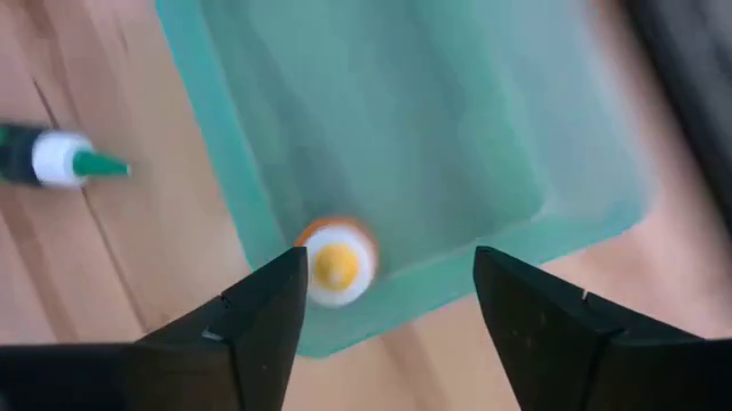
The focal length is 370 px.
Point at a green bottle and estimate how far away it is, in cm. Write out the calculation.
Location: (49, 158)
Edges: (60, 186), (67, 132)
Size in the image = √((67 − 60)² + (186 − 132)²) = 54 px
True size ≈ 2.9 cm
Depth = focal length × true size ÷ size in the image = 370 × 2.9 ÷ 54 = 19.9 cm
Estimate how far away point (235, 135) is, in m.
0.223
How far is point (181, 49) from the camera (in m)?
0.223
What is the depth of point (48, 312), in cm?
20.8
